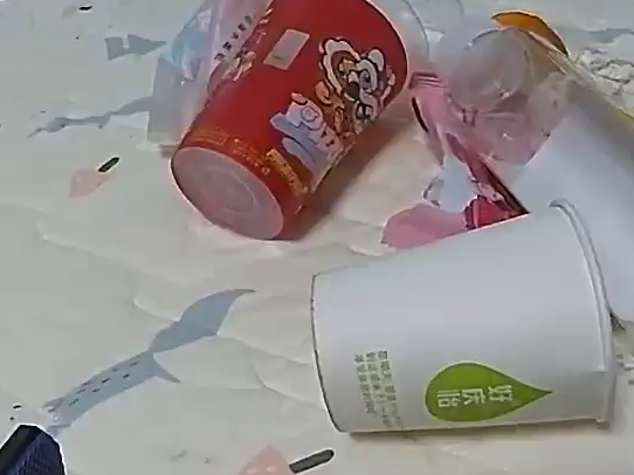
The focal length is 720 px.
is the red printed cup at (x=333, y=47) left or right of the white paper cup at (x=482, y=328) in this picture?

left

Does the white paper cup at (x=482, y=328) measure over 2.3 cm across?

yep

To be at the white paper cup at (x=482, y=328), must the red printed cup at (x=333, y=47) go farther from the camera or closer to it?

closer

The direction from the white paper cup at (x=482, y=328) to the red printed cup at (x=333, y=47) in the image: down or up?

up

